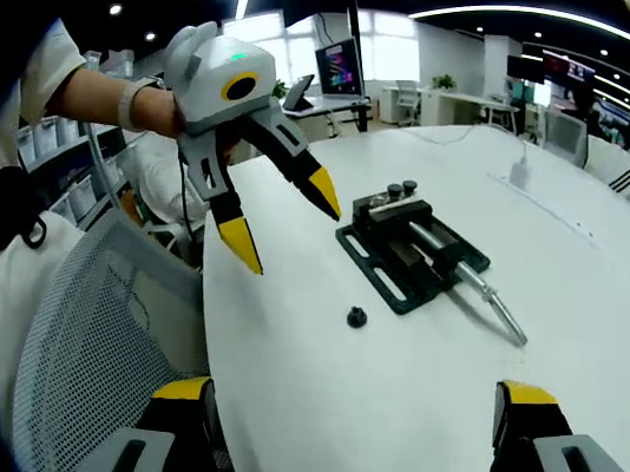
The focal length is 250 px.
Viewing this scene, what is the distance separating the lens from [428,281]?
21.2cm

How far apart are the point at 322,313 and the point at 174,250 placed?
1.03 metres

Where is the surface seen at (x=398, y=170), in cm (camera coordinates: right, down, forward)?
(16.9, -14.0, 49.1)

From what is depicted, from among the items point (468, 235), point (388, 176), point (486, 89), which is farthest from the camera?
point (486, 89)

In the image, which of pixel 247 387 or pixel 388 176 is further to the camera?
pixel 388 176

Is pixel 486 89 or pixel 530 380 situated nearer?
pixel 530 380

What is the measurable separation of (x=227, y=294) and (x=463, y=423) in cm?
26.8

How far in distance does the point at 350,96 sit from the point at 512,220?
2.414ft

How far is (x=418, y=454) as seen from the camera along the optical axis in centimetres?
11.0

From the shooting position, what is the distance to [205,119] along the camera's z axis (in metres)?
0.16

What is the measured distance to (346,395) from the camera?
0.529 feet

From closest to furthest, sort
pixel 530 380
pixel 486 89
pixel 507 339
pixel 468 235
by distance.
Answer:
1. pixel 530 380
2. pixel 507 339
3. pixel 468 235
4. pixel 486 89

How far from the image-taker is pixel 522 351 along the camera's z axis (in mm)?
149

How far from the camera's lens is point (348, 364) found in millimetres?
183

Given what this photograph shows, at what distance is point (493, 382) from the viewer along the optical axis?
13.7 centimetres

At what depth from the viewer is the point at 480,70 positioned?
12.506 feet

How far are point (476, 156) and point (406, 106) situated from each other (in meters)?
4.09

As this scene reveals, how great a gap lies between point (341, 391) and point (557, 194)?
0.61 metres

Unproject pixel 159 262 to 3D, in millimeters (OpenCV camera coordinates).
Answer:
(-194, 26, 267)

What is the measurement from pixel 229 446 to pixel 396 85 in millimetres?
4946

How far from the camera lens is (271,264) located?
0.30 meters

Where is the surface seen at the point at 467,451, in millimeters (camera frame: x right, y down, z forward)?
(102, 148, 100)

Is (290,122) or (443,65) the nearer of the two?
(290,122)
